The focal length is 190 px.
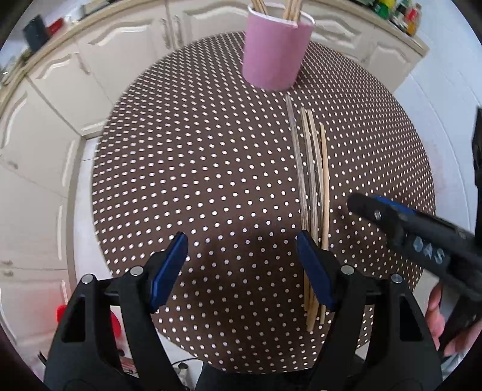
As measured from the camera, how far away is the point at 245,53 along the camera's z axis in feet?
0.665

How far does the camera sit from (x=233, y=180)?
18.8cm

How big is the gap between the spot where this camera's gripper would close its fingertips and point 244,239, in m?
0.043

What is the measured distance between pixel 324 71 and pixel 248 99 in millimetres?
171

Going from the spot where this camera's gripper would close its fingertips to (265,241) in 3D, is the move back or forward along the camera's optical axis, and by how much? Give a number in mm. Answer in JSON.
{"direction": "forward", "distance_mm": 41}

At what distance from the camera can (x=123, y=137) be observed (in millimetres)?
197

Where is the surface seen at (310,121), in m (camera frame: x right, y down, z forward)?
(0.086, -0.082, 0.213)

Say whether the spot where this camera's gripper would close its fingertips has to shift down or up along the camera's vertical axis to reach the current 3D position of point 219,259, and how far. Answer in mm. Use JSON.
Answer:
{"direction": "down", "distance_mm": 33}

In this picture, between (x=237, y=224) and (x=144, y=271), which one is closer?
(x=144, y=271)

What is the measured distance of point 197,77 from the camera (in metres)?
0.233

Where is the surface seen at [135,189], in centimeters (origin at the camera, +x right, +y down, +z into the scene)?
(-11.6, 0.3, 17.9)

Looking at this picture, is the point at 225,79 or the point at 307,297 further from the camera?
the point at 225,79

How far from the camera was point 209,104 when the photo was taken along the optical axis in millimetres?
217

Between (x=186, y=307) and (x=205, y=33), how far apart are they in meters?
0.758

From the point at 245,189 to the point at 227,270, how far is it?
8.2 centimetres

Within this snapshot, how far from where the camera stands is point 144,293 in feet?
0.208

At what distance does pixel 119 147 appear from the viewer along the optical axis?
192mm

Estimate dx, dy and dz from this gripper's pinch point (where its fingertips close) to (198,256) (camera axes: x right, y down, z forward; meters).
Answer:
(-0.041, 0.032, 0.033)

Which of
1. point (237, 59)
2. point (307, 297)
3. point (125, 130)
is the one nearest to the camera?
point (307, 297)

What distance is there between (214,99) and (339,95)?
0.197m

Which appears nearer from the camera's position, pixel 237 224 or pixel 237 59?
pixel 237 224

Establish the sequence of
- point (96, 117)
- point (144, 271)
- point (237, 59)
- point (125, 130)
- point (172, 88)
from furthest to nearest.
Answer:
point (96, 117) → point (237, 59) → point (172, 88) → point (125, 130) → point (144, 271)

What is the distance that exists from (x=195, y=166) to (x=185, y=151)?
0.024 metres

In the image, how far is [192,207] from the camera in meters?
0.177

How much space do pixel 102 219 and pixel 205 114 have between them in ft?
0.584

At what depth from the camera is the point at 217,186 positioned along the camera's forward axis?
0.185 metres

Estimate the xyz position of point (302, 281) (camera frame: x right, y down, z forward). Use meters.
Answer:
(0.060, 0.095, 0.160)
